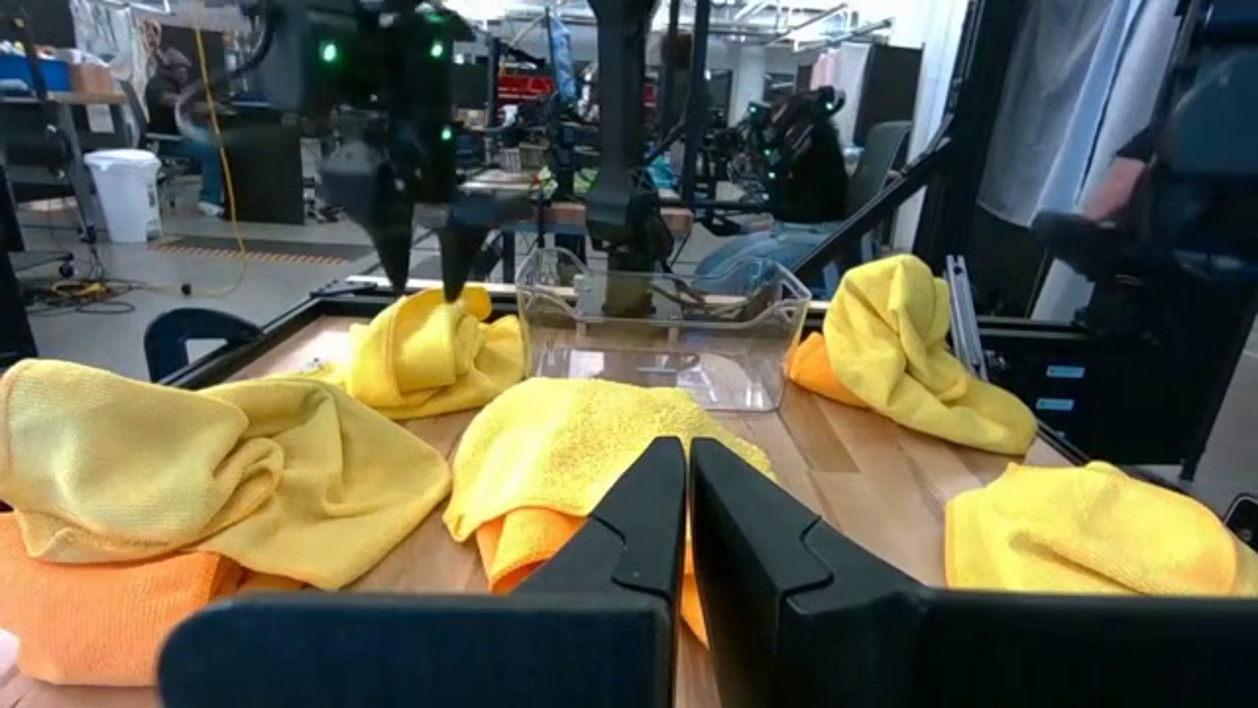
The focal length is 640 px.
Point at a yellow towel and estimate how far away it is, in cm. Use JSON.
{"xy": [256, 471], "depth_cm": 33.2}
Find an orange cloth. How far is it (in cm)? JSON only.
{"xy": [89, 616], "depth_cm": 26.2}
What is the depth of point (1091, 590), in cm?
31.4
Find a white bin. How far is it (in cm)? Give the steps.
Position in the image: (124, 168)
Edges: (121, 149), (124, 240)
Size in pixels = √((124 − 121)² + (240 − 149)²) = 91 px
True size ≈ 51.6 cm
Depth = focal length × true size ÷ size in pixels = 640 × 51.6 ÷ 91 = 362.9 cm
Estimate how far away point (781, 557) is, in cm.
6.5
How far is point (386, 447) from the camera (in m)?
0.425
